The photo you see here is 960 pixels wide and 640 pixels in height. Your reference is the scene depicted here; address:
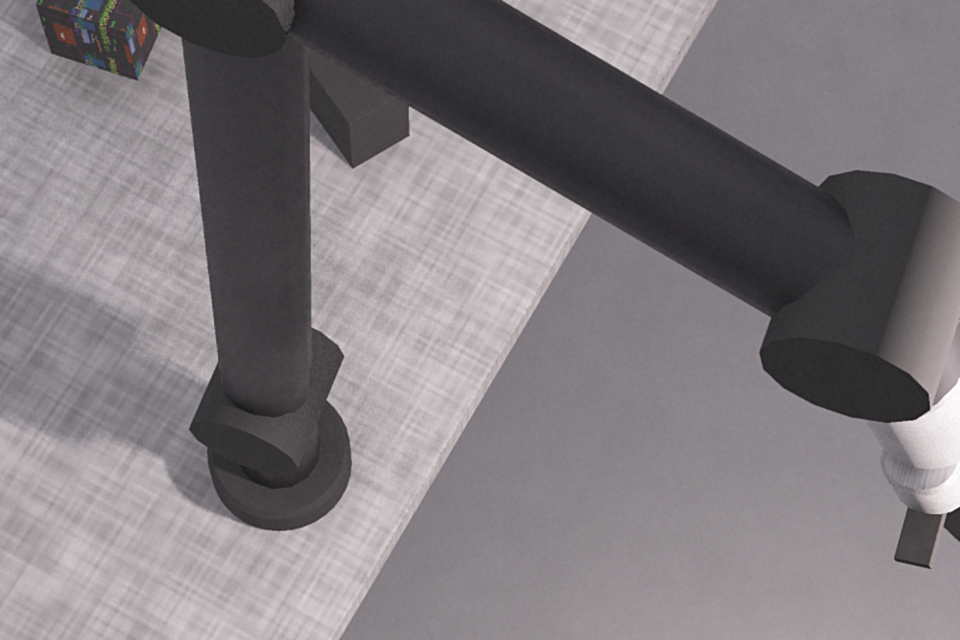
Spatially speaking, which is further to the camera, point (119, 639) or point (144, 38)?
point (144, 38)

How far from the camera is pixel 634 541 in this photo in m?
2.409

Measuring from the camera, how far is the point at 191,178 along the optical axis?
1785 mm

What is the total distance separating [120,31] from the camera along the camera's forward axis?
1.746m

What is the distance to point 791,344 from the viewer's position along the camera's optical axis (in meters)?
1.009

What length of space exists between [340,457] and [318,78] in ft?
0.914

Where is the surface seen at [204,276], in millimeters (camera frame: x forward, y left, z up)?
(1756, 201, 32)

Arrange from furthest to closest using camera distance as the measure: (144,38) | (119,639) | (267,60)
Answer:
(144,38) > (119,639) > (267,60)

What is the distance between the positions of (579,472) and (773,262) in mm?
1439

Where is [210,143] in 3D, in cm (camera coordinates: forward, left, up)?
(115.8, 13.0, 8.5)

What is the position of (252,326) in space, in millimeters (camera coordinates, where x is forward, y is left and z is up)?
(1373, 130, -4)

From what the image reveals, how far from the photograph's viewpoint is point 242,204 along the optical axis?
1213mm

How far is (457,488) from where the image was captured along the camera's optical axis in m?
2.428

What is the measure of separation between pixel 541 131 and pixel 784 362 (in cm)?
14.5

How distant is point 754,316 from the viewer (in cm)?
250.2

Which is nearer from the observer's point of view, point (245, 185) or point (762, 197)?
point (762, 197)

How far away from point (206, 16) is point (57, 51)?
32.99 inches

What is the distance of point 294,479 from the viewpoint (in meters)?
1.649

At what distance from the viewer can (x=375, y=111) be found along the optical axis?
172.9 cm

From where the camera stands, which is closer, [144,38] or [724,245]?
[724,245]

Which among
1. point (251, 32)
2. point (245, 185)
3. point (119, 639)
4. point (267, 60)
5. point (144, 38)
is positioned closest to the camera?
point (251, 32)

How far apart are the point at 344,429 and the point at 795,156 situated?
1025 millimetres

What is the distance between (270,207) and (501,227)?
56.6cm
